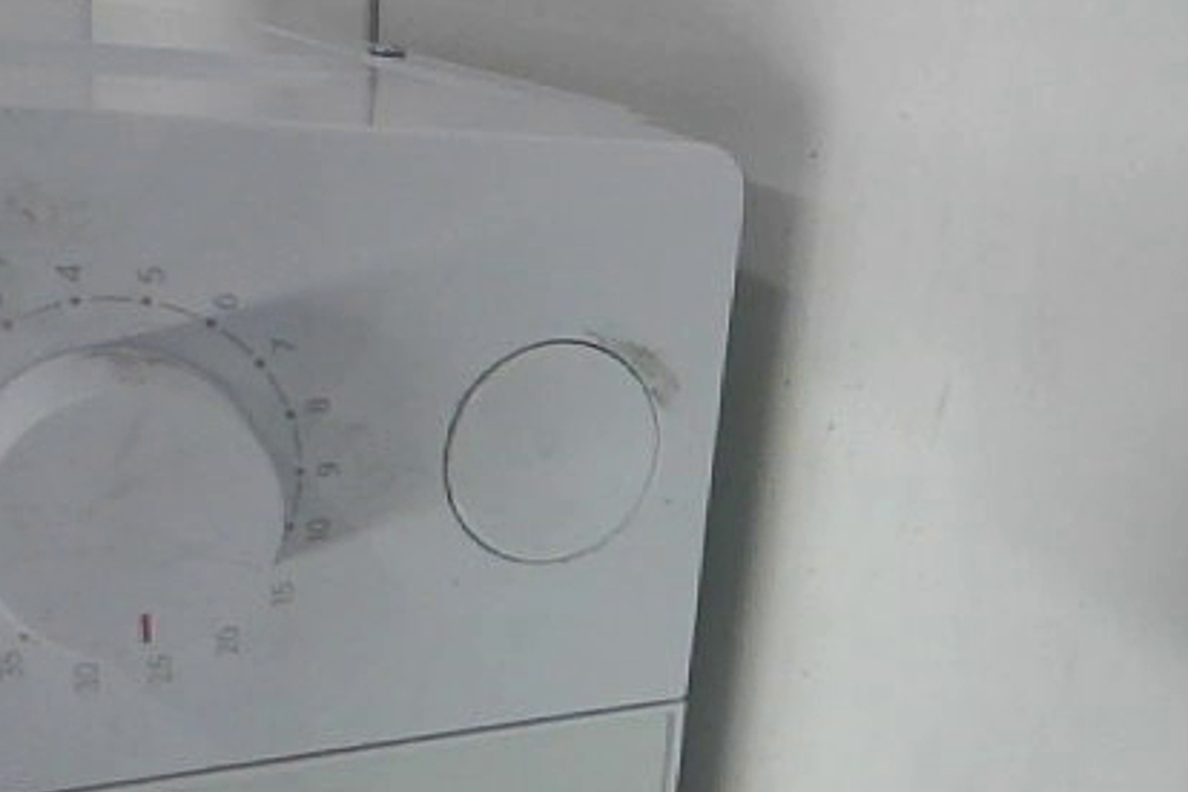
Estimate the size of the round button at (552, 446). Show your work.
Physical size ≈ 3.5 cm
Opposite edges: (552, 340), (552, 561)
Apparent size = 561 − 340 = 221 px
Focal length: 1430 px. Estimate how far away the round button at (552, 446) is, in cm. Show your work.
Distance from the camera = focal length × physical size ÷ apparent size = 1430 × 3.5 ÷ 221 = 22.6 cm
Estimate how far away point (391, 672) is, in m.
0.22
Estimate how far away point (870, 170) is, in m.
0.22
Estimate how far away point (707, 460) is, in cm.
23.0
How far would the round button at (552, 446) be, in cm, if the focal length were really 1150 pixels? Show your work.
Distance from the camera = focal length × physical size ÷ apparent size = 1150 × 3.5 ÷ 221 = 18.2 cm
